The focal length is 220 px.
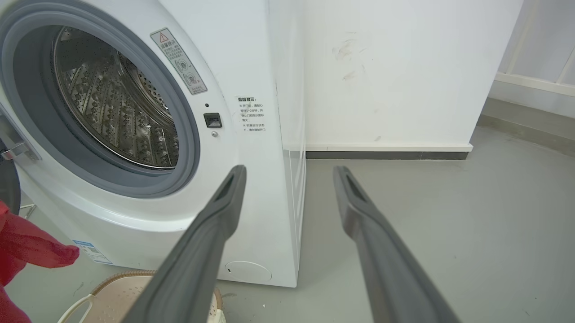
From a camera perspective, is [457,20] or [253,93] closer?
[253,93]

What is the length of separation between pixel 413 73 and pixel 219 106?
764 mm

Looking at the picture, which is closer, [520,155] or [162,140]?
[162,140]

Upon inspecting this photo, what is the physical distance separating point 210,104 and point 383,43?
695 millimetres

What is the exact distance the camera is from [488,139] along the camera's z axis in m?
1.043

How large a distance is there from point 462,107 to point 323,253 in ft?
2.471

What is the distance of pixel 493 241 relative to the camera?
24.64 inches

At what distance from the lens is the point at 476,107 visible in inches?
31.95

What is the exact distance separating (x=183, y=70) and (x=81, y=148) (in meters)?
0.356

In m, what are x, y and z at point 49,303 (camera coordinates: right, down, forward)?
(-0.672, 0.414, 0.579)

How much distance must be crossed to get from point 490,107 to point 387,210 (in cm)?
101.2

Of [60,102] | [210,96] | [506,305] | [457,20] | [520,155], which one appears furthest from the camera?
[520,155]

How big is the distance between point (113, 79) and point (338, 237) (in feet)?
2.766

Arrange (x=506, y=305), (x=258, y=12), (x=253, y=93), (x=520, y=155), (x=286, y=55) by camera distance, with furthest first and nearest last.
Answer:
(x=520, y=155) → (x=506, y=305) → (x=286, y=55) → (x=253, y=93) → (x=258, y=12)

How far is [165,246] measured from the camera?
1.664 ft

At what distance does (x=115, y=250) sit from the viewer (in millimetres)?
566

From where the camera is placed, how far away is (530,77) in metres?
1.068

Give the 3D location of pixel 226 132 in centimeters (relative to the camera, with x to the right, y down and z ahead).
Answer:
(-8.7, -3.9, 32.4)

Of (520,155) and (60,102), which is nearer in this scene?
(60,102)

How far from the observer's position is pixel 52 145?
0.399 metres

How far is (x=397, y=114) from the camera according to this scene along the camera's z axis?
34.17 inches

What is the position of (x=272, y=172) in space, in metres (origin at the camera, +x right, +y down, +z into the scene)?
(-0.019, 0.021, 0.334)

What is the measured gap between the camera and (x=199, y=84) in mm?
288
